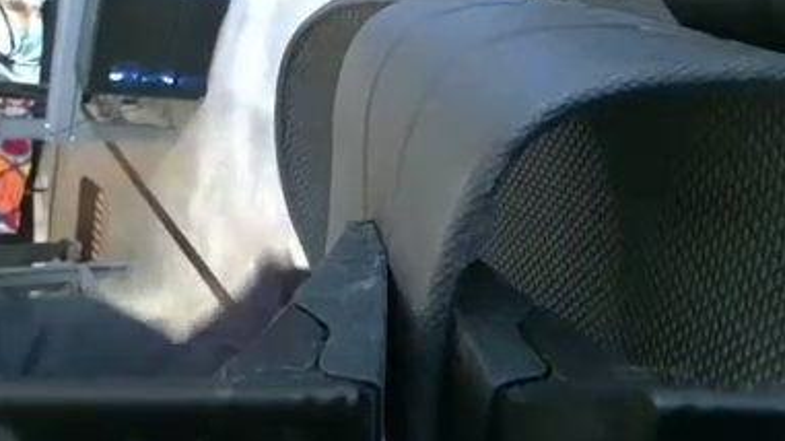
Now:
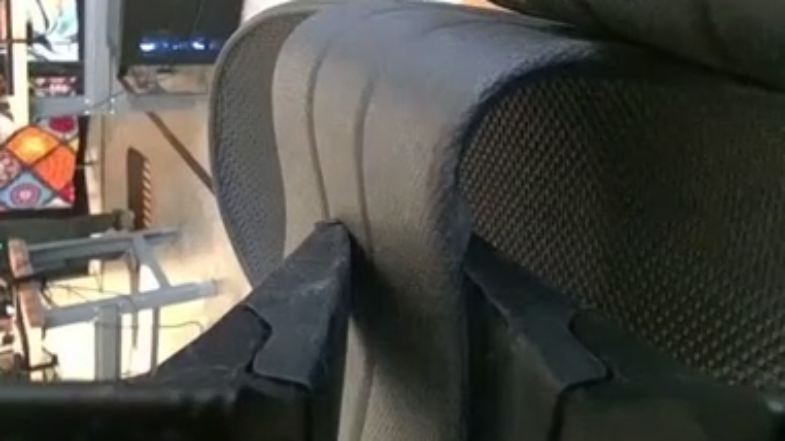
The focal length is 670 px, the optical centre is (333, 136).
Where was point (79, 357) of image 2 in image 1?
hidden
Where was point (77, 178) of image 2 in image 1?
[24, 204]
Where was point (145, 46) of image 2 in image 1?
[113, 75]
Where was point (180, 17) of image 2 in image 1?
[152, 50]
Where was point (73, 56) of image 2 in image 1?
[34, 79]
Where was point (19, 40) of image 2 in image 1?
out of view
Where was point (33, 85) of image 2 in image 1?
out of view
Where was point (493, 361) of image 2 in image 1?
on the gripper
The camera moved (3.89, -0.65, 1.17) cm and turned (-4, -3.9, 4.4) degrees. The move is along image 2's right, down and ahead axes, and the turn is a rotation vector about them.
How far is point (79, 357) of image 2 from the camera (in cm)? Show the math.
Match in image 1: hidden, so can't triangulate
Estimated depth ≈ 327.6 cm
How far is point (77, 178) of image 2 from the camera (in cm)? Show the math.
Match in image 1: (24, 204)
Lens distortion: small
Without the rotation = (24, 204) rotated by (4, 3.9, -4.4) degrees = (83, 177)
Disparity in x = 83 − 77 = 6 px, too small to triangulate
Estimated depth ≈ 524.5 cm
